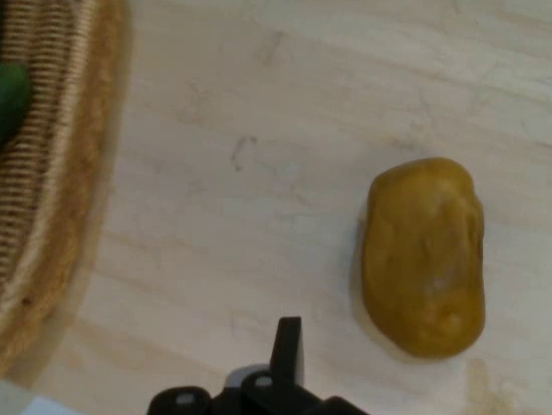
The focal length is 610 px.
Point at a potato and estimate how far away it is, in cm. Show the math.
Location: (425, 255)
Edges: (421, 160), (423, 358)
Size in the image = √((423 − 421)² + (358 − 160)²) = 198 px
Real size ≈ 9.3 cm
Depth = focal length × real size / size in the image = 610 × 9.3 / 198 = 28.7 cm
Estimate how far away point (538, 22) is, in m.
0.341
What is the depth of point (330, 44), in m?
0.358
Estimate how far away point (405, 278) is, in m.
0.267
